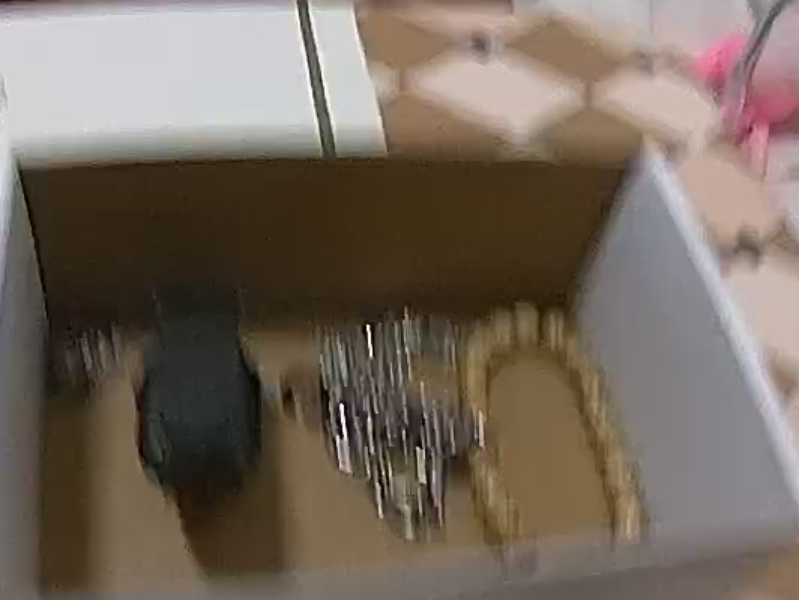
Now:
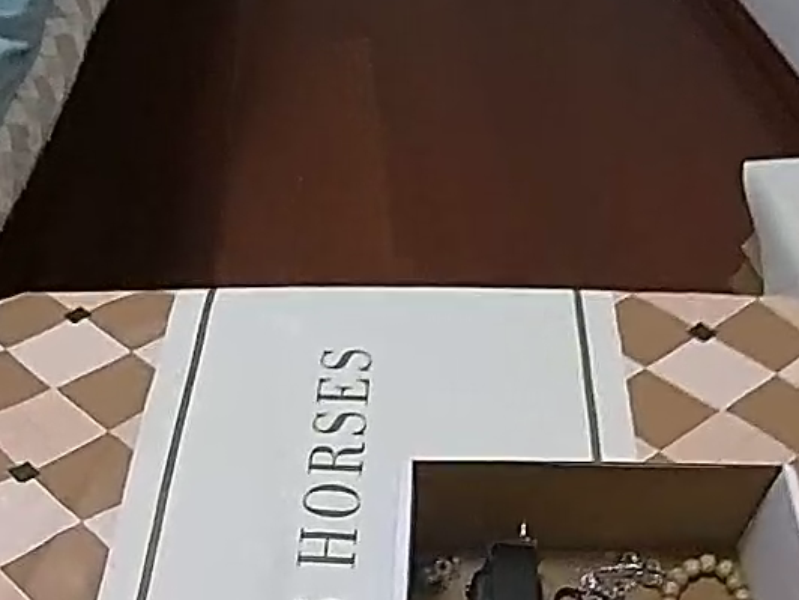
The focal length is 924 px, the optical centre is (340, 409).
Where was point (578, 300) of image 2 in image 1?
[304, 3]
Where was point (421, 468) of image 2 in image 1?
[36, 180]
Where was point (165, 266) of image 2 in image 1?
out of view
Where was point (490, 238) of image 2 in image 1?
hidden
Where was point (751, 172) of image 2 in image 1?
out of view
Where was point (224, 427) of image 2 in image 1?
out of view
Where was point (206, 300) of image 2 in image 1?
out of view
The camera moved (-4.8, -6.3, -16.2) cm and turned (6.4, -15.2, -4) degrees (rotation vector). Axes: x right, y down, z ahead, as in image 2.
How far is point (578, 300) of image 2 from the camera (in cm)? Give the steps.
In image 1: (304, 3)
Lens distortion: too large to triangulate
Depth ~ 54.9 cm
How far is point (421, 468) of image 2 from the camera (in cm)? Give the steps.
In image 1: (36, 180)
Lens distortion: too large to triangulate
Depth ~ 39.7 cm
